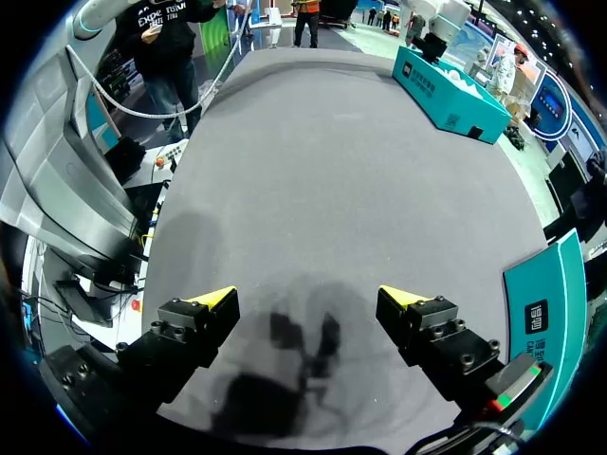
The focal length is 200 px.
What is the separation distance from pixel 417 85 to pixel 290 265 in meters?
0.627

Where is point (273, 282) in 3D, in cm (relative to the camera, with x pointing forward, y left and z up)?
(23.4, 4.2, -7.8)

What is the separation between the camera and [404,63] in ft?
1.572

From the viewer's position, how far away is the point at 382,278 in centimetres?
23.9

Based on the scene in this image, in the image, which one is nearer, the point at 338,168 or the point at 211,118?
the point at 338,168

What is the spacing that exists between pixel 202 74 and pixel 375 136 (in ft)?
10.541

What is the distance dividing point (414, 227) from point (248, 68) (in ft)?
2.462

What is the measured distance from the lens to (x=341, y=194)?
29.9 cm

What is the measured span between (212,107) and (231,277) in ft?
1.445

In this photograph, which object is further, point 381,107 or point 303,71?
point 303,71

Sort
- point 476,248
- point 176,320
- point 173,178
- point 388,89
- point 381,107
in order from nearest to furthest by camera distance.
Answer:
point 176,320 → point 476,248 → point 173,178 → point 381,107 → point 388,89

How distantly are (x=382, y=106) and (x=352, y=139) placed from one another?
198 millimetres

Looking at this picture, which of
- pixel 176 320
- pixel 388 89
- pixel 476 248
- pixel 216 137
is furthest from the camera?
pixel 388 89

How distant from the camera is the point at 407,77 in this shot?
1.611ft

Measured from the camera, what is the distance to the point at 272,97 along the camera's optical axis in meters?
0.444

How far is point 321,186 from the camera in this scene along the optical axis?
30.6 cm

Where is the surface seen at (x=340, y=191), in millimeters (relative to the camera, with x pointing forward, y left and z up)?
(303, -49, 42)

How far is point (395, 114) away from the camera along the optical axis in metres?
0.432

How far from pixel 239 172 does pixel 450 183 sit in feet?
1.315

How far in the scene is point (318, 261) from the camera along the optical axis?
249mm

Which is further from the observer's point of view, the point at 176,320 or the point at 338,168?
the point at 338,168

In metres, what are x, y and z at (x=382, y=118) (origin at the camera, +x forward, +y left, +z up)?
(0.414, -0.178, 0.236)

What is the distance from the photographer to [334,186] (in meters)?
0.307
